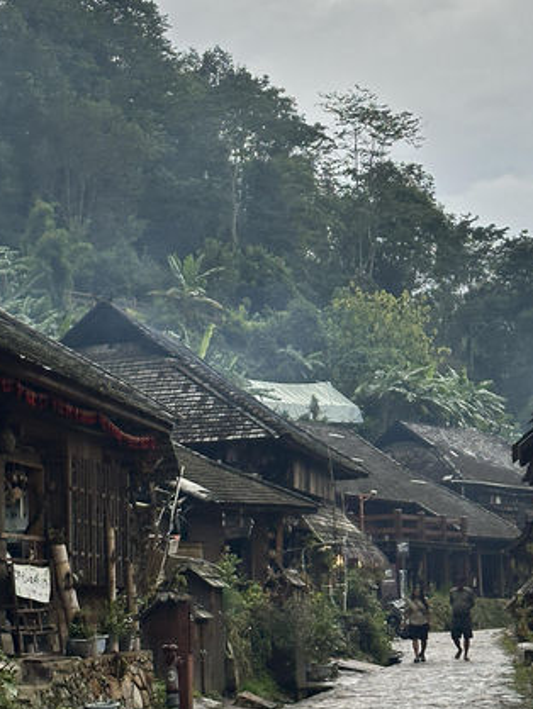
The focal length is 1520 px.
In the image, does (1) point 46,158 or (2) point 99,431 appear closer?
(2) point 99,431

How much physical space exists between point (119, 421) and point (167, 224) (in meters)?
53.3

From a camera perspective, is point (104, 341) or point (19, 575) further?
point (104, 341)

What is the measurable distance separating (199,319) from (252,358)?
4674mm

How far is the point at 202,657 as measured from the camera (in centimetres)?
2428

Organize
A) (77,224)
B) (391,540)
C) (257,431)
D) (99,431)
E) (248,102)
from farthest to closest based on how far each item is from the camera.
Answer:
(248,102) > (77,224) > (391,540) > (257,431) > (99,431)

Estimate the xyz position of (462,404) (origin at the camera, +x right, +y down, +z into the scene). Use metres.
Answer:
(9.08, 2.31, 70.46)

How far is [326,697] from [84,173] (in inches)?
1668

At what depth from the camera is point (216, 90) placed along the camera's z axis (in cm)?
7641

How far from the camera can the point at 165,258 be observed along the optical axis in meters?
70.2

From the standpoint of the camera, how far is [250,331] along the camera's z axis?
67.1m

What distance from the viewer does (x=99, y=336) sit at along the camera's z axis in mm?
38311

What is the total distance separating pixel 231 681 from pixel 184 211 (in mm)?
47427

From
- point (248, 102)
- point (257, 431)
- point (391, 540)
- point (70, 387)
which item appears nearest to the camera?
point (70, 387)

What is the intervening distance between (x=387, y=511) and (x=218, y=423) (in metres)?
15.5

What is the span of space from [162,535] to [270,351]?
150 ft

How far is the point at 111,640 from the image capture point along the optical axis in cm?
1803

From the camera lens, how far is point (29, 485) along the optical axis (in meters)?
17.4

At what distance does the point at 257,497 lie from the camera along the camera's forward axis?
29966 millimetres

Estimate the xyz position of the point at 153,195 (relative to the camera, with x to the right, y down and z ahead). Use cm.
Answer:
(-526, -739, 7034)

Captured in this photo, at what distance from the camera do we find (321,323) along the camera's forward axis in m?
72.2

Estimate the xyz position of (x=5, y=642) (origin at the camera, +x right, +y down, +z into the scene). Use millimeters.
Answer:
(-2565, 2827, 15058)
